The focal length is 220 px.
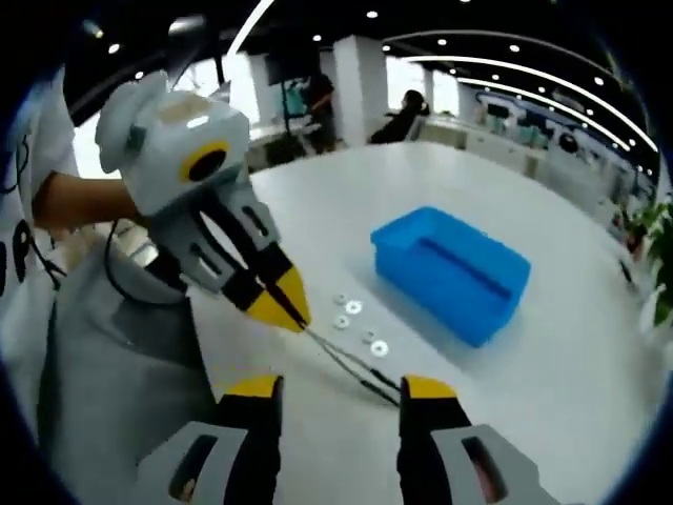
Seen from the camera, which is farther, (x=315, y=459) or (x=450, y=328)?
(x=450, y=328)

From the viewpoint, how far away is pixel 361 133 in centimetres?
354.3

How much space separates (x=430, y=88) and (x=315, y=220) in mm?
6111

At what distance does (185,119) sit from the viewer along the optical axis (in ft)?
0.209

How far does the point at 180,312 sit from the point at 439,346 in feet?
1.027

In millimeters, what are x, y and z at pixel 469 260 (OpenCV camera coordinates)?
(175, -10, 264)

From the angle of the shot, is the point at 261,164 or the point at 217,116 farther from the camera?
the point at 261,164

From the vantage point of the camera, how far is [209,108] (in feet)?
0.234

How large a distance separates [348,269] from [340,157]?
591mm

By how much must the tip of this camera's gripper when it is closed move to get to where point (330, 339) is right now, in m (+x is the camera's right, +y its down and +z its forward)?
(-0.013, 0.007, 0.083)

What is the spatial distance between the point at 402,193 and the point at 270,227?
382mm

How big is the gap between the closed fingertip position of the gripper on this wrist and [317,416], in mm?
69

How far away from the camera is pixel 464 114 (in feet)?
13.053

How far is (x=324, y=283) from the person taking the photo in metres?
0.266

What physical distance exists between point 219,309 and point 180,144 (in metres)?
0.217

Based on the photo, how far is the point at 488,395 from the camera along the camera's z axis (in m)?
0.146

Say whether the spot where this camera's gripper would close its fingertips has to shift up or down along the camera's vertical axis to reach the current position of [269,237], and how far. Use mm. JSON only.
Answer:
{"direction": "up", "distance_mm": 83}

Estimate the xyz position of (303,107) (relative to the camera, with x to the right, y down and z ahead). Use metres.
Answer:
(-0.292, -1.281, 1.431)

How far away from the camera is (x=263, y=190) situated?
20.66 inches

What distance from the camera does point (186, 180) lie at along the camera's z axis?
0.083m

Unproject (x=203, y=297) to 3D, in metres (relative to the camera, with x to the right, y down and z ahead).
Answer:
(-0.183, 0.039, 0.257)

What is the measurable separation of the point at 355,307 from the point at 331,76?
4.761m

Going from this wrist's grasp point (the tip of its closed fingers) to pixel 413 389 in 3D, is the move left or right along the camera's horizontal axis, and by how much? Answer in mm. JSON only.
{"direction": "right", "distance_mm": 27}

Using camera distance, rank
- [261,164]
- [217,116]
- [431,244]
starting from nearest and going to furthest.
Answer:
[217,116] → [431,244] → [261,164]

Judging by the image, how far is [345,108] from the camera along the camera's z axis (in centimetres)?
345.0

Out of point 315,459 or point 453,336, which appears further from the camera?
point 453,336

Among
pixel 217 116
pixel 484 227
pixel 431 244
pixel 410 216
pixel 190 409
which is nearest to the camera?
pixel 217 116
